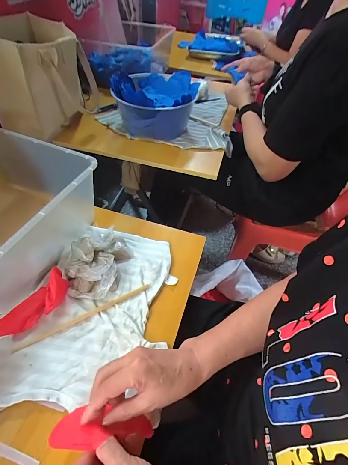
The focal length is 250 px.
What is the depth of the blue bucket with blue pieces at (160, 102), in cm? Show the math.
Opposite edges: (110, 90), (198, 90)
Physical span ≈ 24.4 cm
Apparent span = 198 − 110 = 88 px
Distance from the camera = focal length × physical span ÷ apparent span = 250 × 24.4 ÷ 88 = 69.3 cm
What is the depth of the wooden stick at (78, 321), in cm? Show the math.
Opposite edges: (12, 350), (149, 286)
Physical span ≈ 25.1 cm
Apparent span = √((149 − 12)² + (350 − 286)²) = 151 px
Distance from the camera = focal length × physical span ÷ apparent span = 250 × 25.1 ÷ 151 = 41.6 cm
